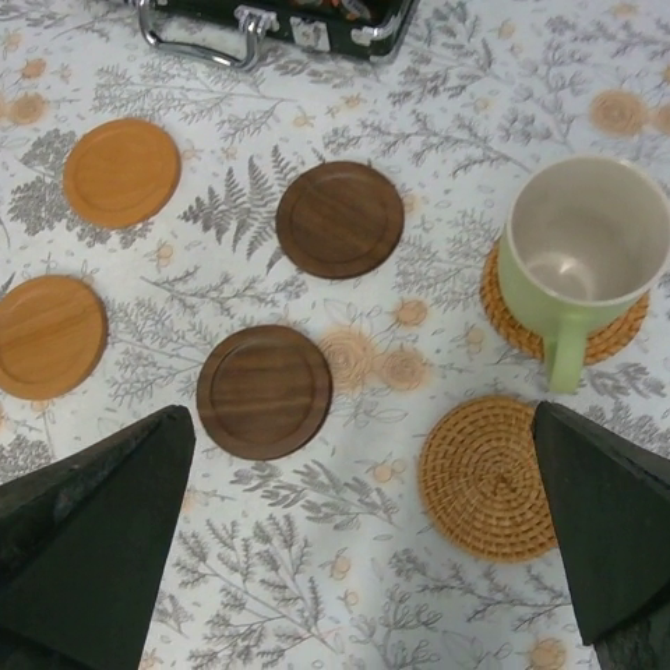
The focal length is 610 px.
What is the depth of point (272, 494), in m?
0.382
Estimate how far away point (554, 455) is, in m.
0.135
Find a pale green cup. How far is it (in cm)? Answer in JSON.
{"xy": [588, 237], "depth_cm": 36.0}
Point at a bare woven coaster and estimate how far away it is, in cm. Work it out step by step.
Location: (480, 487)
Opposite edges: (468, 402), (495, 560)
Size in the image = √((495 − 468)² + (560 − 402)²) = 160 px
True size ≈ 9.5 cm
Distance from the camera = focal length × true size / size in the image = 610 × 9.5 / 160 = 36.2 cm
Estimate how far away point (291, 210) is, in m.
0.427
